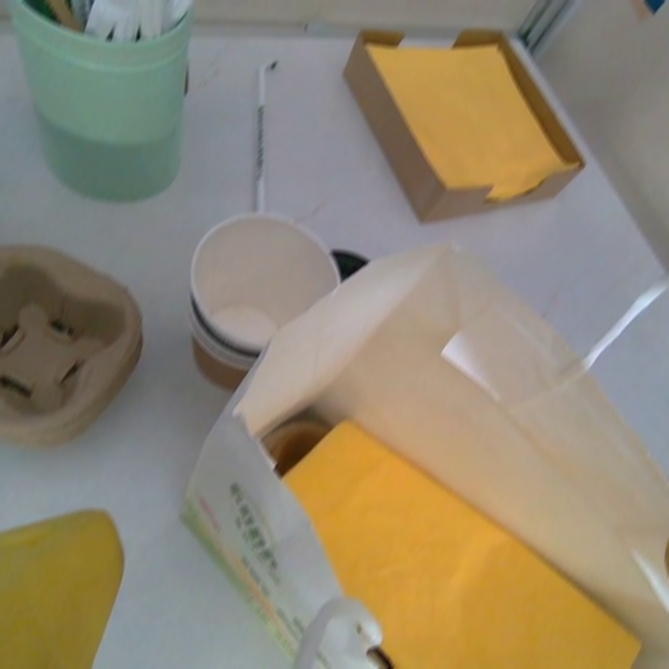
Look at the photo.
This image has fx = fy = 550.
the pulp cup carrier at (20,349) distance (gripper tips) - 34.1 cm
